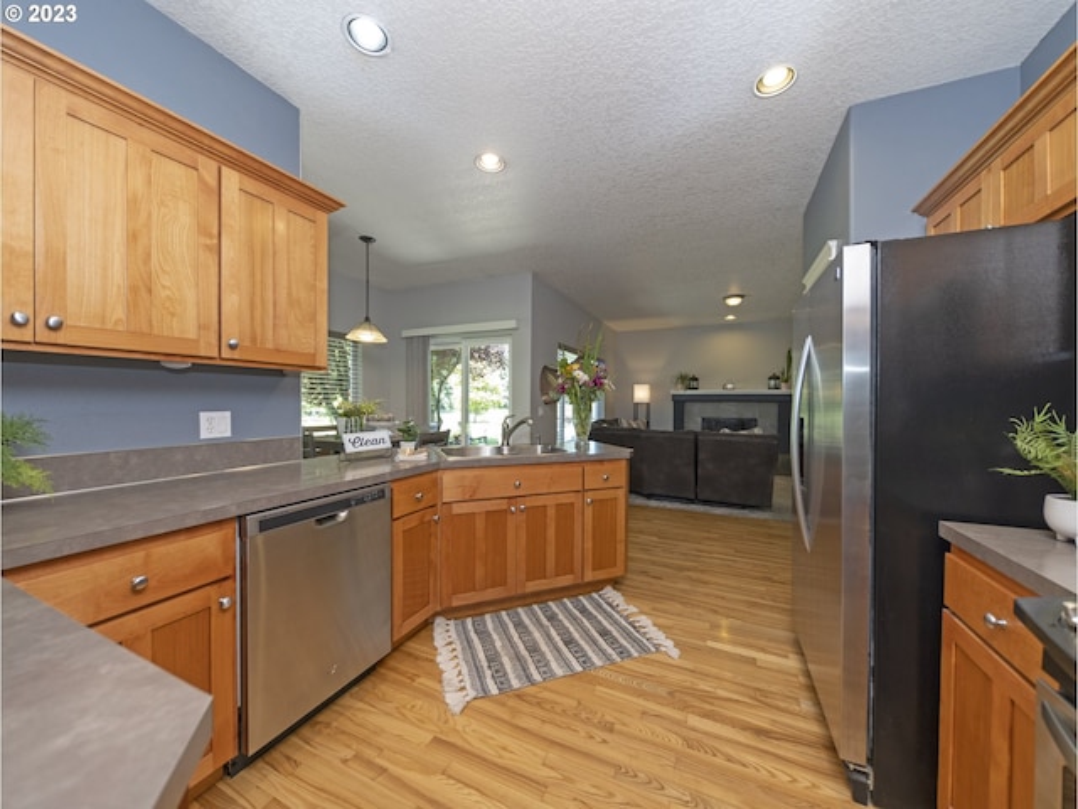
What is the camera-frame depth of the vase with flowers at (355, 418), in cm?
268.0
